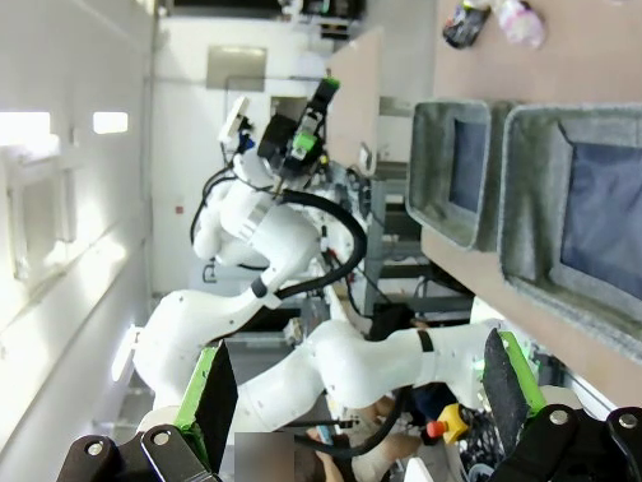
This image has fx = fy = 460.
Question: What's farther from the viewpoint: the point at (409, 378) or the point at (112, 304)? Reply in plain English.
Answer: Of the point at (409, 378) and the point at (112, 304), the more remote from the camera is the point at (112, 304).

Question: What's farther from the viewpoint: the point at (471, 263) or the point at (0, 230)? Reply in plain English.
Answer: Of the point at (471, 263) and the point at (0, 230), the more remote from the camera is the point at (0, 230).

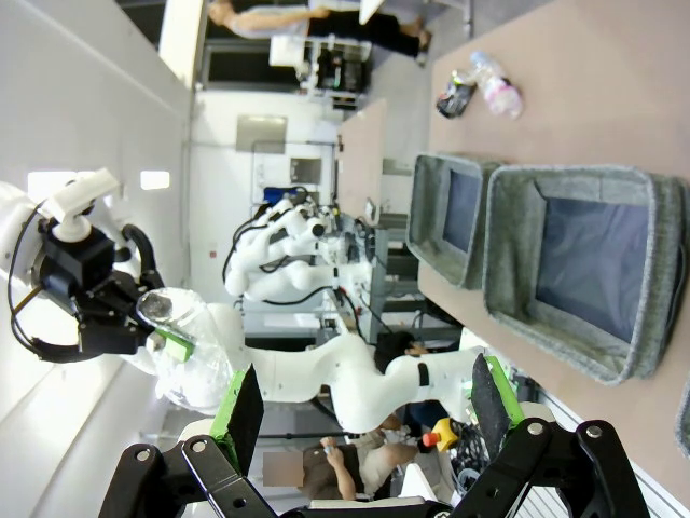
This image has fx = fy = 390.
Question: What's farther from the viewpoint: the point at (207, 86) or the point at (398, 121)? Reply in plain English.
Answer: Of the point at (207, 86) and the point at (398, 121), the more remote from the camera is the point at (207, 86).

Question: What's farther from the viewpoint: the point at (125, 126) or the point at (267, 86)? Reply in plain English.
Answer: Of the point at (125, 126) and the point at (267, 86), the more remote from the camera is the point at (267, 86).

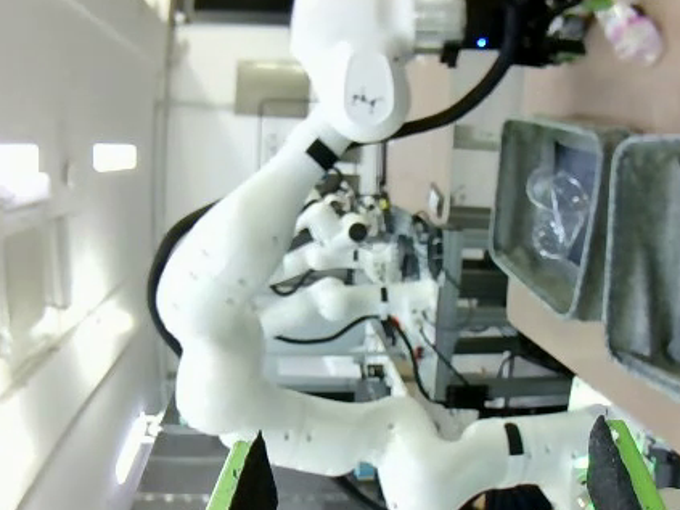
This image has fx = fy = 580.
Question: What's farther from the viewpoint: the point at (589, 84) or the point at (131, 491)? Reply in plain English.
Answer: Of the point at (589, 84) and the point at (131, 491), the more remote from the camera is the point at (131, 491).

Question: What's farther from the viewpoint: the point at (77, 327) or the point at (574, 102)? Reply in plain English.
Answer: Of the point at (77, 327) and the point at (574, 102), the more remote from the camera is the point at (77, 327).

